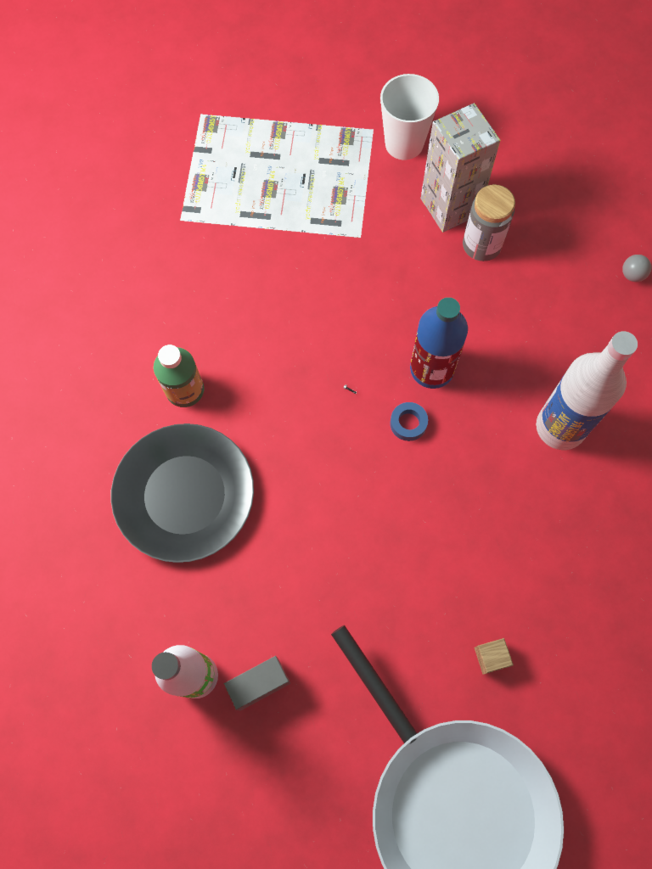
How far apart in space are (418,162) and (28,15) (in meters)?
0.757

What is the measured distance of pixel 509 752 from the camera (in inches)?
44.95

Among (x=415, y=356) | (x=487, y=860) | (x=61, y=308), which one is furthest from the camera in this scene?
(x=61, y=308)

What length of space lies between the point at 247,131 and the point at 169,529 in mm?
694

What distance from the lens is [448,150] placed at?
4.075 feet

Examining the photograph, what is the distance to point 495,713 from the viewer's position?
3.858ft

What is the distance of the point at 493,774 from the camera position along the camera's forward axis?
3.766 ft

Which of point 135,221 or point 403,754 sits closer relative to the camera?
point 403,754

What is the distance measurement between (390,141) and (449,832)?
103.9cm

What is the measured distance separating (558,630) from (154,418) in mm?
663

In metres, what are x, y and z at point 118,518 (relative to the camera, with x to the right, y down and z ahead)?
(-0.297, 0.121, 1.243)

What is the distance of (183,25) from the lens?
1.548 meters

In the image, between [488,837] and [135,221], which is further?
[135,221]

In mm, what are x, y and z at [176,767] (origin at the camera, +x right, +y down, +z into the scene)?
(-200, 445, 1159)

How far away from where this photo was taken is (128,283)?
1.388 meters

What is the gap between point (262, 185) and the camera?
4.729 ft

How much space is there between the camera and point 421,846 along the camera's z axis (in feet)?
3.680
